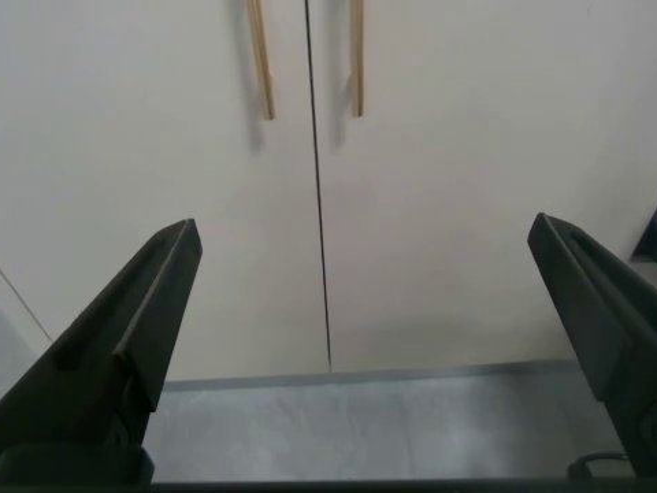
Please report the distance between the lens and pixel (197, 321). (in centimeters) Approximately 59.8 cm.
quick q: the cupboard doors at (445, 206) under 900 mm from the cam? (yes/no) Yes.
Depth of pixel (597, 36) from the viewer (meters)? Approximately 0.369 m.
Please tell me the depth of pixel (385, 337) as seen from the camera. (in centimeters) Approximately 63.3 cm.
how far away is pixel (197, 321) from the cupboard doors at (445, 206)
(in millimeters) Approximately 353 mm.
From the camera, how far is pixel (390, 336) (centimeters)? Approximately 63.1 cm.
